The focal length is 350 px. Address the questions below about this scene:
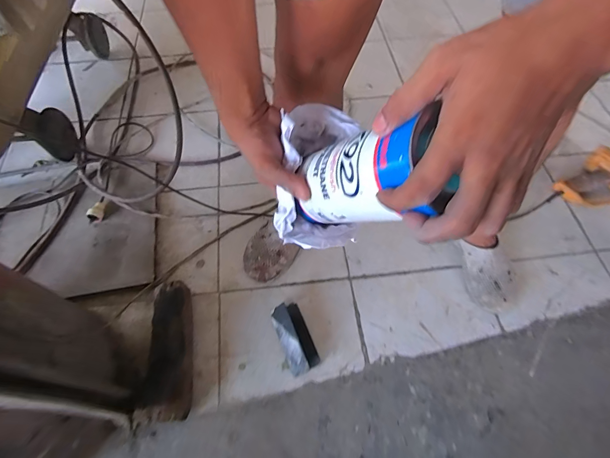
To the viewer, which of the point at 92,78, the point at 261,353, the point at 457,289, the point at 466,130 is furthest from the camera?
the point at 92,78

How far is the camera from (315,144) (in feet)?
1.382

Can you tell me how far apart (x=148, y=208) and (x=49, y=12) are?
23.83 inches

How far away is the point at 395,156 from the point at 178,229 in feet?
2.461

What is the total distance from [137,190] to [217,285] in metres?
0.347

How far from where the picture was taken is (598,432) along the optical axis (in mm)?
690

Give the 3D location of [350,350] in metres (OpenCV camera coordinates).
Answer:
(0.096, 0.256, 0.743)

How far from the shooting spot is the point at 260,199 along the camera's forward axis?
0.934 meters

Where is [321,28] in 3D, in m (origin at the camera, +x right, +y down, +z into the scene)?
(0.019, -0.229, 0.402)

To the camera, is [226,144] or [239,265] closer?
[239,265]

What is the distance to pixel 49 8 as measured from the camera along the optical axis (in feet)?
3.107

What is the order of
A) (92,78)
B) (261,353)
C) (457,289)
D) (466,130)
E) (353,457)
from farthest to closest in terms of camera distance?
(92,78) → (457,289) → (261,353) → (353,457) → (466,130)

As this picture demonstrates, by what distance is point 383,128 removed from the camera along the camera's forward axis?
0.249 m

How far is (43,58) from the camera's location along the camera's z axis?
0.945 m

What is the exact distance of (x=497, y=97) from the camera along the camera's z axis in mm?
197

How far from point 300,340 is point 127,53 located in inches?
50.65

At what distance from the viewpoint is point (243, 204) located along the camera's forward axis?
932 mm

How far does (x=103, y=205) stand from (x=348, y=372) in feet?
2.357

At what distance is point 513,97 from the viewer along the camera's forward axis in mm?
196

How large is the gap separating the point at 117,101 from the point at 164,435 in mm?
994

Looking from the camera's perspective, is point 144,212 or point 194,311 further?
point 144,212

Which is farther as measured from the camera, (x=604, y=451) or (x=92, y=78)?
(x=92, y=78)

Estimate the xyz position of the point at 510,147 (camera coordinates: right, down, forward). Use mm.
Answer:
(120, -47, 206)
